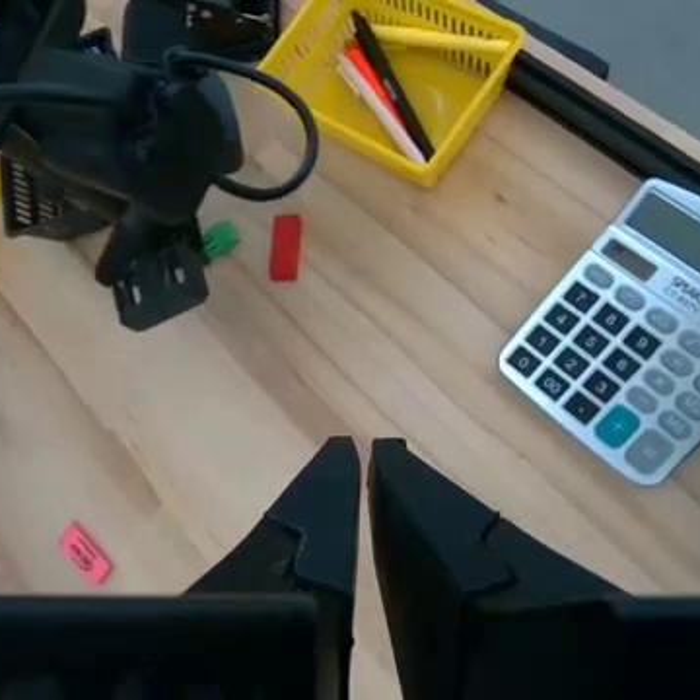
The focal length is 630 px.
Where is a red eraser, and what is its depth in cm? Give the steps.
Pixel: (288, 226)
Opposite edges: (283, 281), (288, 215)
Span in pixels = √((288 - 283)² + (281 - 215)²) = 66 px
Real span ≈ 5.1 cm
Distance = focal length × real span / span in pixels = 630 × 5.1 / 66 = 48.7 cm
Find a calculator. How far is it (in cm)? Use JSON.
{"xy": [687, 302], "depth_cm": 35.8}
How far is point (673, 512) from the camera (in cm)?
36.3
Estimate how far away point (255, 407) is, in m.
0.455
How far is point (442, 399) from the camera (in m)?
0.416
